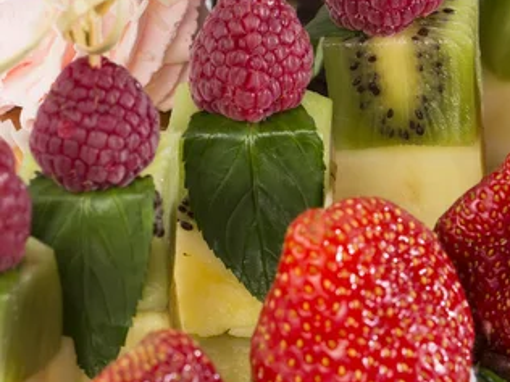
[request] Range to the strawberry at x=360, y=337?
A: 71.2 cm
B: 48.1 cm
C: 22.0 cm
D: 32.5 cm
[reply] D
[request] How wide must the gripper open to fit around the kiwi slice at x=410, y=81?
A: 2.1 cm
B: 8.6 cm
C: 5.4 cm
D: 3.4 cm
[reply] A
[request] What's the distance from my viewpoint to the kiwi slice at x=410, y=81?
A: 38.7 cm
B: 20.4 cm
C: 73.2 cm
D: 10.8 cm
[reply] A
